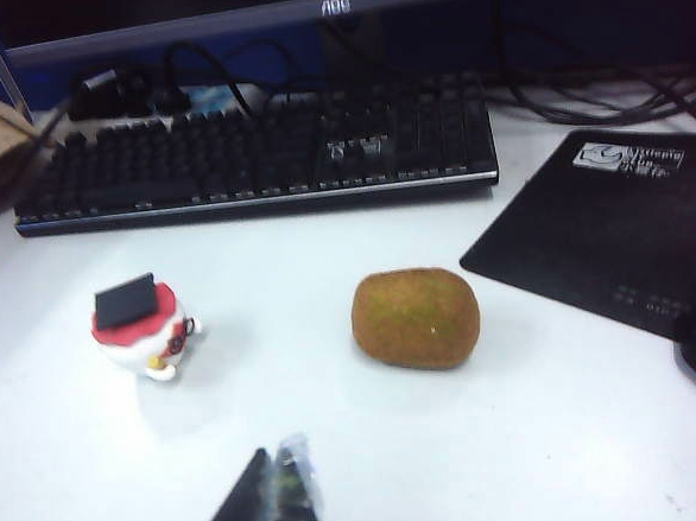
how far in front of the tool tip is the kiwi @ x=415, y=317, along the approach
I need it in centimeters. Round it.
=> 16cm.
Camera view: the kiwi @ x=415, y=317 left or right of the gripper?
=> Right.
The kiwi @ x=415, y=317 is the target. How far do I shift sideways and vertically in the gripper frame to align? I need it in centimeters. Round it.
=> 5cm to the right / 10cm down.
